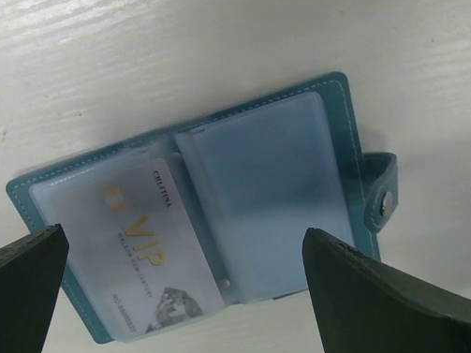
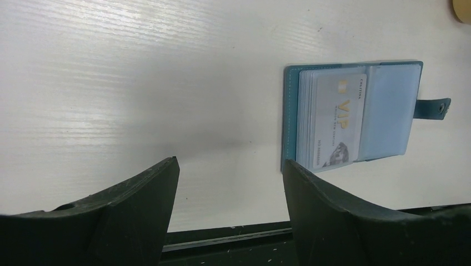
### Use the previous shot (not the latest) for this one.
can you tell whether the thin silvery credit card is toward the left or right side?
left

